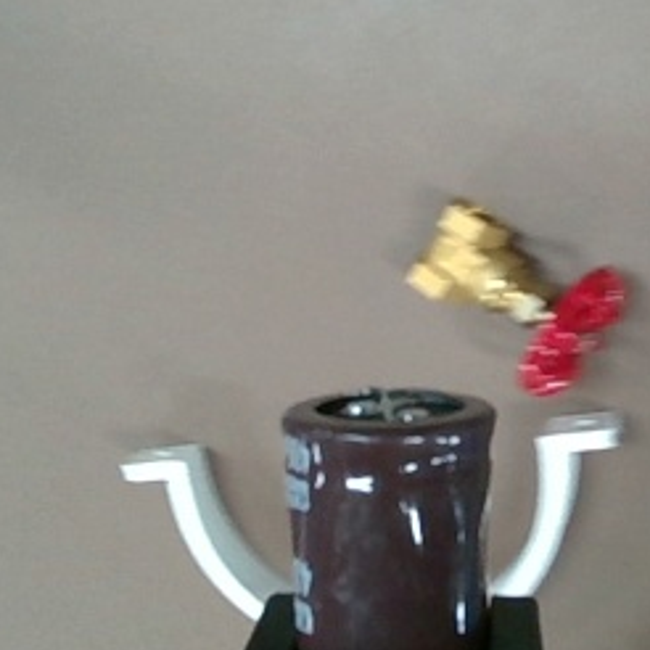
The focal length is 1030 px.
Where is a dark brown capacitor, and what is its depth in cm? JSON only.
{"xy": [387, 469], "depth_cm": 13.3}
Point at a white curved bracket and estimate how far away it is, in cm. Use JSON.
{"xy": [228, 561], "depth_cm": 42.1}
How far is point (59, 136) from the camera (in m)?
0.416
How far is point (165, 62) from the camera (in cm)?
40.0
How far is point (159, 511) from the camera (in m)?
0.443
